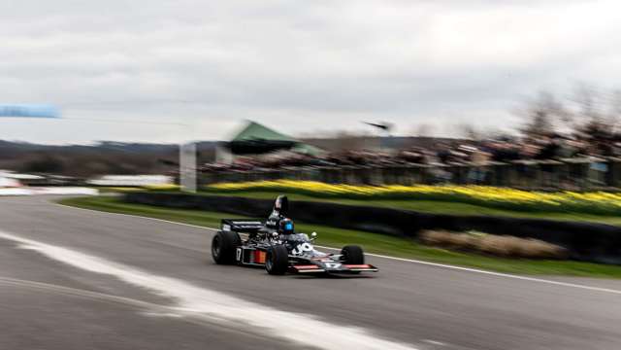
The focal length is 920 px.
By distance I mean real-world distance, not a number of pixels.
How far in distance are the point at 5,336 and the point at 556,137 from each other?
53.2 ft

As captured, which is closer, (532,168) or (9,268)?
(9,268)

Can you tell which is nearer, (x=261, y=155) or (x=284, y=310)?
(x=284, y=310)

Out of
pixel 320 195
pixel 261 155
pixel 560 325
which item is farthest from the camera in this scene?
pixel 261 155

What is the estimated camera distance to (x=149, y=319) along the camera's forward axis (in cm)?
854

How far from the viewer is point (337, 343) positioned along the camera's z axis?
7375 mm

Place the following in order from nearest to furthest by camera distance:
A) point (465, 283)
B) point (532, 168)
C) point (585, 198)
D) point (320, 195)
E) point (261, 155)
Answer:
point (465, 283) → point (585, 198) → point (532, 168) → point (320, 195) → point (261, 155)

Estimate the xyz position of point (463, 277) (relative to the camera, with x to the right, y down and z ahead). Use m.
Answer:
(2.11, 1.41, 12.68)

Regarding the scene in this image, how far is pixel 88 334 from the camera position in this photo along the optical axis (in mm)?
7711

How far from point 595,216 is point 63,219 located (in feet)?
51.6

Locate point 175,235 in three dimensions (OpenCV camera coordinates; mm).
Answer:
(-3040, 1362, 20656)

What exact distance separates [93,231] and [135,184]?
49.1 metres

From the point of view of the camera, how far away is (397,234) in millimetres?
19688

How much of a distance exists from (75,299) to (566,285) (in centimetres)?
616

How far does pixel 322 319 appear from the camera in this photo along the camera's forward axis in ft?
28.3

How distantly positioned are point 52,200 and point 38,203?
182 inches

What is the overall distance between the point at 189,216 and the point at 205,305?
65.8ft

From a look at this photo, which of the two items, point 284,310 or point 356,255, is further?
point 356,255

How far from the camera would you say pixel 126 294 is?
10.4 metres

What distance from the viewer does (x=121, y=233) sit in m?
21.0

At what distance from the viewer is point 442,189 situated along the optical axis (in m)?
24.8

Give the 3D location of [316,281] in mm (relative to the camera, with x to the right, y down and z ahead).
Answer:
(83, 1397, 12094)

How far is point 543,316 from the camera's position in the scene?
9.02m
